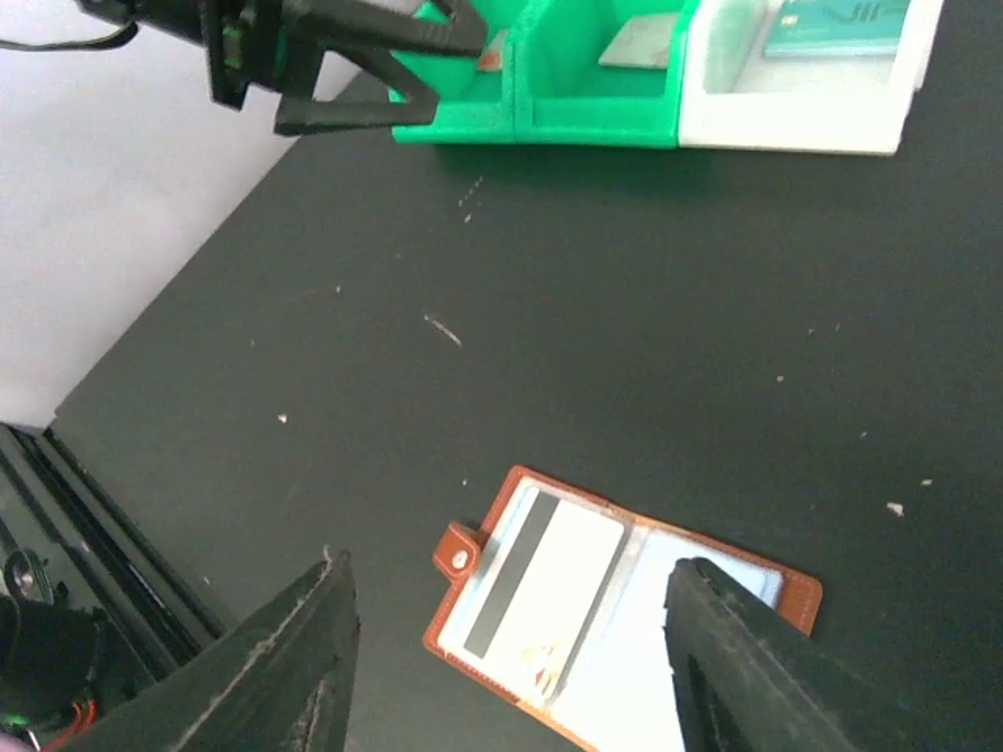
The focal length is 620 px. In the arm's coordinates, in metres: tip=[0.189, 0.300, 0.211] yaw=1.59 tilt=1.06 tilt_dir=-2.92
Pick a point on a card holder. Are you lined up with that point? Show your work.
Card holder: pixel (558, 549)
Spot straight below the gripper: (677, 703)
Gap right in the image ~ -0.048 m
Gap up in the image ~ 0.071 m
Image right, in the arm's axes = (cos(yaw), sin(yaw)) = (cos(1.59), sin(1.59)) = (-0.019, 1.000)
Image up, in the arm's axes = (-sin(yaw), cos(yaw)) = (-1.000, -0.019)
Move = gap right * image right + gap up * image up = -0.048 * (-0.019, 1.000) + 0.071 * (-1.000, -0.019) = (-0.070, -0.049) m
New position = tip + move = (0.189, 0.300) + (-0.070, -0.049) = (0.119, 0.251) m
Length of the move = sqrt((-0.070)**2 + (-0.049)**2) = 0.085 m
Lined up (within 0.02 m)? 0.085 >= 0.02, so no
